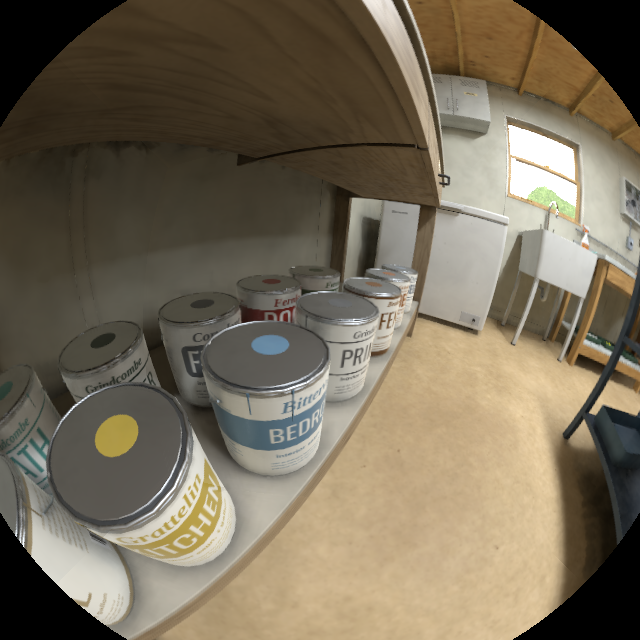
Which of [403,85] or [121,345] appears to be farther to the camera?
[121,345]

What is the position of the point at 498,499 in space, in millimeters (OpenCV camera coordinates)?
(505, 508, 342)

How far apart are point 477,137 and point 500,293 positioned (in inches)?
58.54

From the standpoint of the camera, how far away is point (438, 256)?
131.9cm

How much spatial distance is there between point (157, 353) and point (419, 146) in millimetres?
799

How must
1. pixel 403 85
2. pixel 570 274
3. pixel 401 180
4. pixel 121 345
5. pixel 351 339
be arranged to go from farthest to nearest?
pixel 570 274, pixel 401 180, pixel 351 339, pixel 121 345, pixel 403 85

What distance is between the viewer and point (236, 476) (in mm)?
273

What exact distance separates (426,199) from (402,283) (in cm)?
44.2

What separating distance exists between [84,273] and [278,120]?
1.774 feet

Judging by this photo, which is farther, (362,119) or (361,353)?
(361,353)

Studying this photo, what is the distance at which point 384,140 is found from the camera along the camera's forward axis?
0.996 ft

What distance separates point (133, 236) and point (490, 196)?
237.1cm

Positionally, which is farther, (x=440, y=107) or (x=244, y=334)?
(x=440, y=107)

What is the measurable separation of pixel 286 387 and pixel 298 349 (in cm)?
7.0

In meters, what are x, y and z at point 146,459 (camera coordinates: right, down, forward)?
(-0.132, 0.106, 0.111)

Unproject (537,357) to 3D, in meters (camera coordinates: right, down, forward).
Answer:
(1.567, 0.270, 1.065)

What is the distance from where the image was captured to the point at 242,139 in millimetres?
326

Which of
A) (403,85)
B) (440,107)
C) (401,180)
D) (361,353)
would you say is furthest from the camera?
(440,107)

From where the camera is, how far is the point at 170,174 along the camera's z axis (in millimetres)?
432

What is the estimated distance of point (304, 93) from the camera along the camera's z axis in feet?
0.573

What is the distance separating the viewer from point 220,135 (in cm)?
29.0

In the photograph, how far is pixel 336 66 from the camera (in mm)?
117

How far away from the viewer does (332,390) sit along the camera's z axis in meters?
0.433
